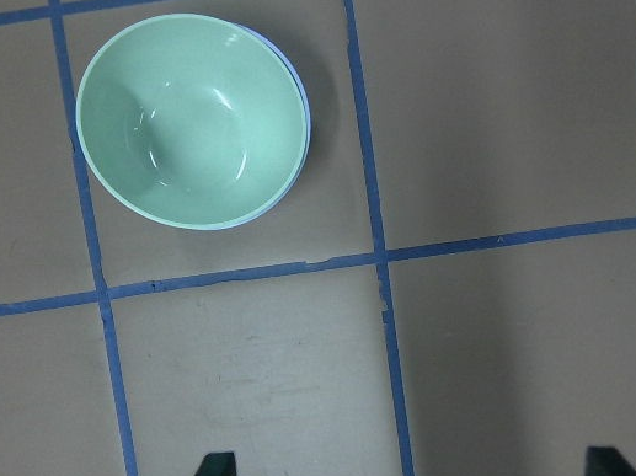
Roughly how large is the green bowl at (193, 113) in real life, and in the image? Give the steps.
Real span ≈ 16.0 cm
Opposite edges: (79, 89), (306, 154)
Span in the image = √((306 - 79)² + (154 - 89)²) = 236 px
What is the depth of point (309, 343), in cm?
50.5
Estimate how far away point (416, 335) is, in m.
0.50
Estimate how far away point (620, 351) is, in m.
0.50
